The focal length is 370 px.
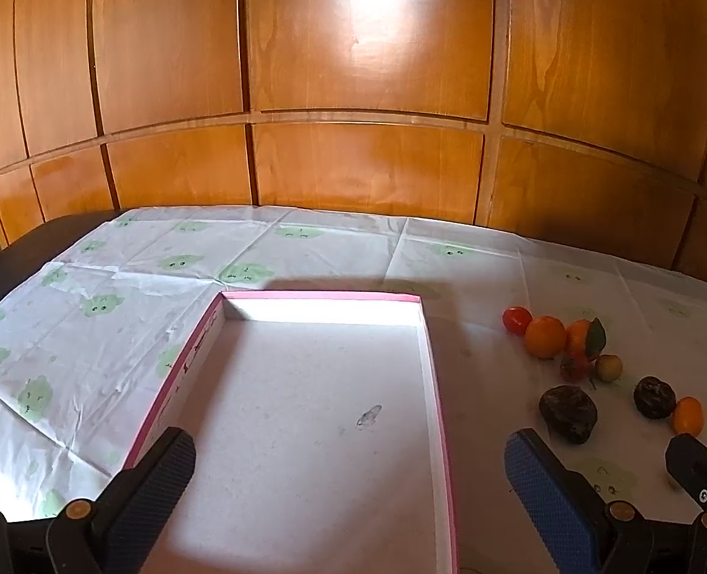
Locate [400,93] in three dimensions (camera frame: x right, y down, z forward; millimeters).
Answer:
(67, -281, 484)

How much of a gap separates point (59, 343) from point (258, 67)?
482 millimetres

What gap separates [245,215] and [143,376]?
0.348 m

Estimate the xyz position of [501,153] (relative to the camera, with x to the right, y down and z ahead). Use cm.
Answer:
(21.7, -20.0, 49.4)

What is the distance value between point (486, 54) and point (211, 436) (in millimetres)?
547

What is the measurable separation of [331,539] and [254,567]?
0.154ft

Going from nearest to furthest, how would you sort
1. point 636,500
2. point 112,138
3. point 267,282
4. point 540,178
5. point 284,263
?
point 636,500
point 267,282
point 284,263
point 540,178
point 112,138

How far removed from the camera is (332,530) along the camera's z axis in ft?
0.577

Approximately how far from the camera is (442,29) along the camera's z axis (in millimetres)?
417

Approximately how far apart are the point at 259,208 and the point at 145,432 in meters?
0.453

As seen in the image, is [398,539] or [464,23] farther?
[464,23]

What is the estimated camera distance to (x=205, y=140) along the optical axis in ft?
1.934

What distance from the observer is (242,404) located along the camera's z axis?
0.254m

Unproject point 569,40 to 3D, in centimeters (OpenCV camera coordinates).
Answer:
(29.7, -35.2, 36.9)

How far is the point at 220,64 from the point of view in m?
0.509

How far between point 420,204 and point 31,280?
2.136ft

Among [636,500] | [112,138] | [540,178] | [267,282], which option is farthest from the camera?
[112,138]

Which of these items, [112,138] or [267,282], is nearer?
[267,282]

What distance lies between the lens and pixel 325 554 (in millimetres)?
162

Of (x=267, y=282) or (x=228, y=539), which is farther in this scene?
(x=267, y=282)

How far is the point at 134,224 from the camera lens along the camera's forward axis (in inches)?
22.86

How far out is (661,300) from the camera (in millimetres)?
397

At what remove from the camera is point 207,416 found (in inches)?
9.53
